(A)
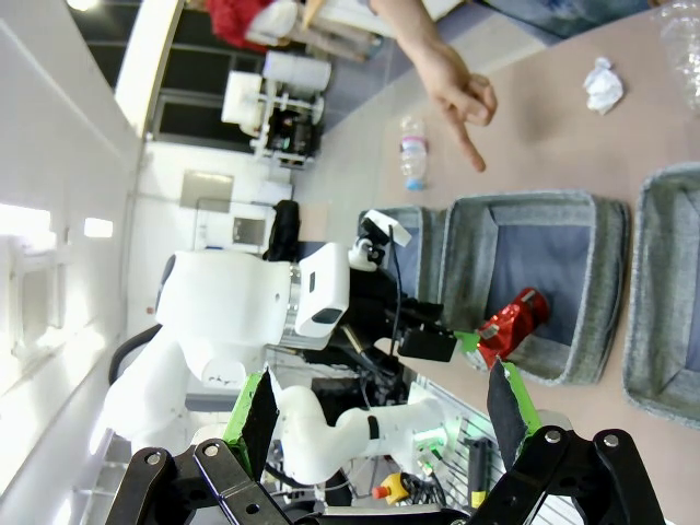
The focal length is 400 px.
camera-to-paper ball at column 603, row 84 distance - 0.38 m.
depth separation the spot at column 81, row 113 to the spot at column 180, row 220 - 2.41 m.
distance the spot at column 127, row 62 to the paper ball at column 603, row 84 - 5.08 m.
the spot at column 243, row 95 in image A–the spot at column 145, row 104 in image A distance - 1.28 m.
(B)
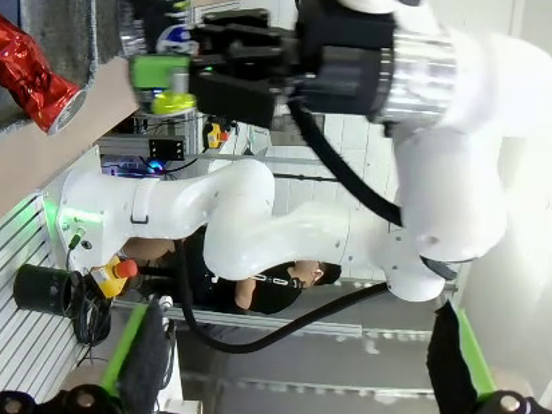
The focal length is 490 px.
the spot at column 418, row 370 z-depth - 3.50 m.
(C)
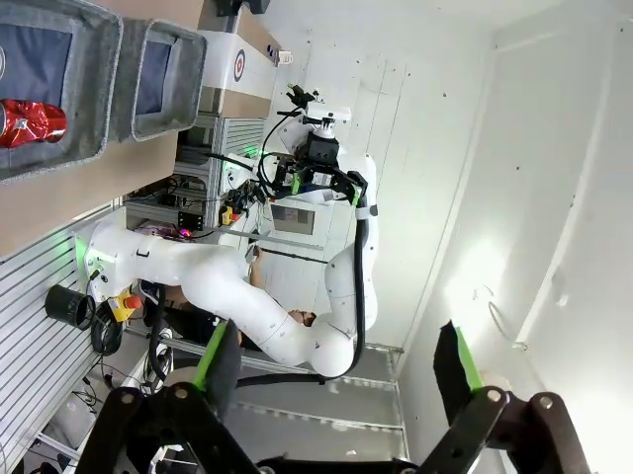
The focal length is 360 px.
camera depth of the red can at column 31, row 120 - 0.32 m.
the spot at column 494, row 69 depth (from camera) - 3.19 m.
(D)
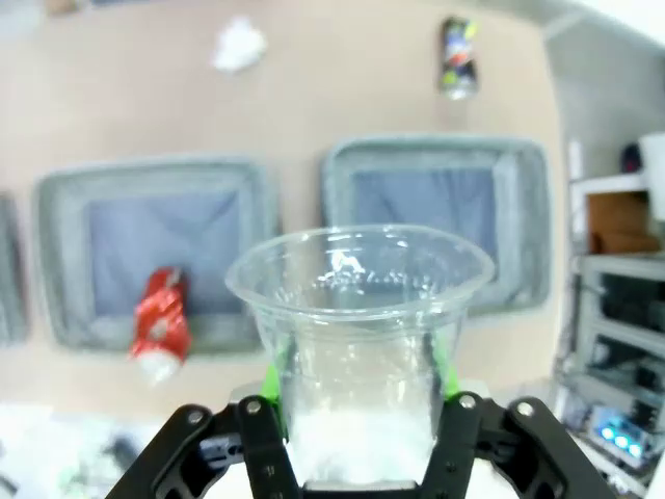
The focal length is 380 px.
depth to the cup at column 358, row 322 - 0.09 m.
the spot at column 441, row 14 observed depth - 0.47 m.
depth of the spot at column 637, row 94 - 1.55 m.
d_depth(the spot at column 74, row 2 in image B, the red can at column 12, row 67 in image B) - 0.11 m.
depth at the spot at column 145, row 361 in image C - 1.00 m.
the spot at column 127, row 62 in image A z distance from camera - 3.85 m.
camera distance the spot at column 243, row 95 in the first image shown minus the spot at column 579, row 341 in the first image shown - 3.90 m.
